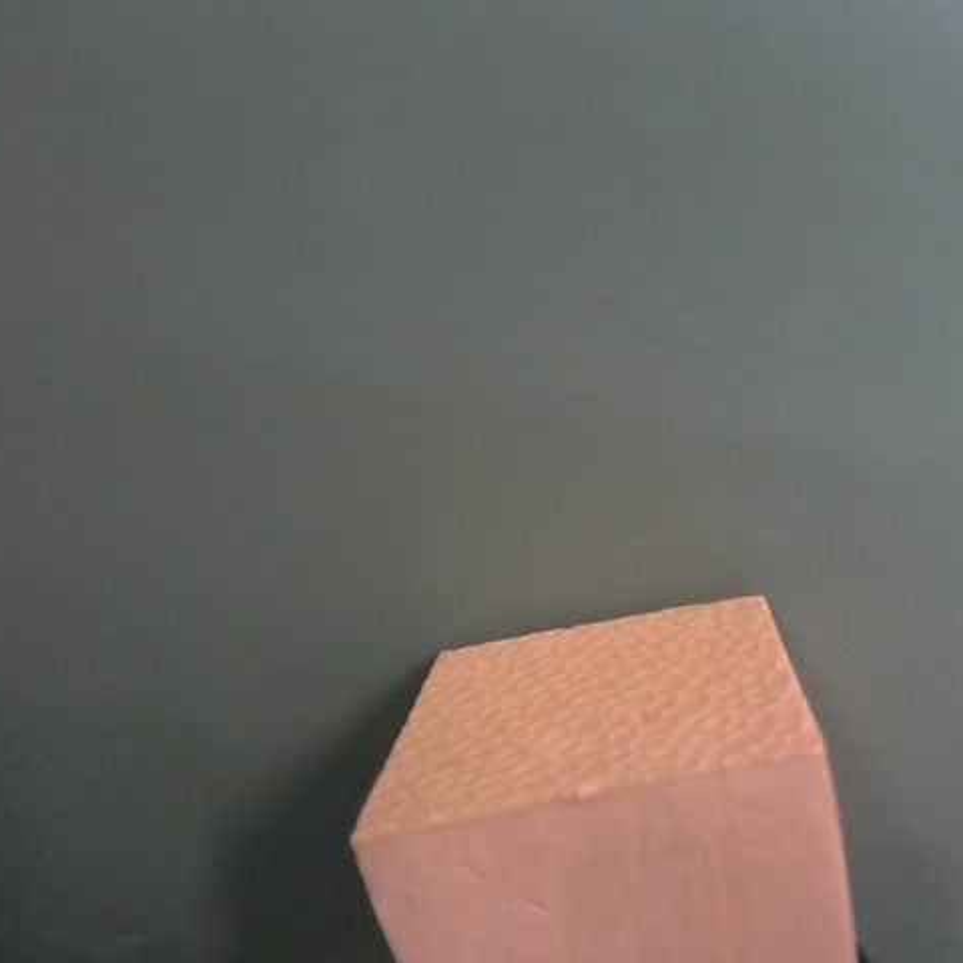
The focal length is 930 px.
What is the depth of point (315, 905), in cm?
18.8
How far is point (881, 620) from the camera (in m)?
0.17
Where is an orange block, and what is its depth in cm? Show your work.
Location: (606, 791)
Edge pixels: (351, 841), (828, 775)
Size in pixels = √((828 − 351)² + (841 − 775)²) = 482 px
Real size ≈ 5.9 cm
Depth = focal length × real size / size in pixels = 930 × 5.9 / 482 = 11.4 cm
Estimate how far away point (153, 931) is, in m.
0.19
